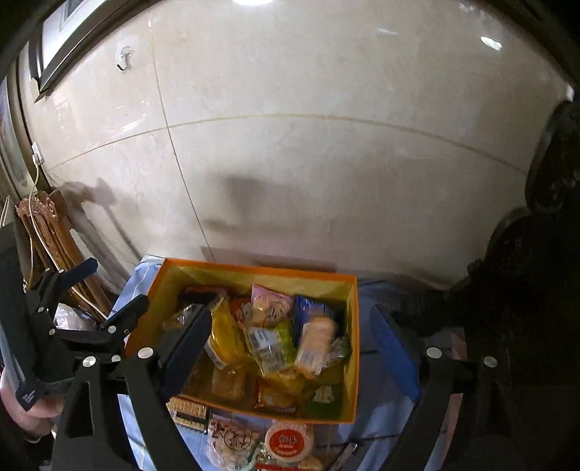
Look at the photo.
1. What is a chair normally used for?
It is used for sitting on.
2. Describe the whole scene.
An open box with orange edges sits on a blue cloth and holds a jumble of colourful packets. More packaged items lie in front of it, close to the dark gripper fingers. Behind it is a glossy beige tiled wall, with part of a wooden chair and some black equipment on the left.
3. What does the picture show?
A robot or hand-held gripper is positioned over a yellow-orange box full of packaged items on a blue cloth, in front of a beige tiled wall.
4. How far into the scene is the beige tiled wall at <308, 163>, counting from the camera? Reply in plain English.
Roughly 0.277 metres from the viewpoint.
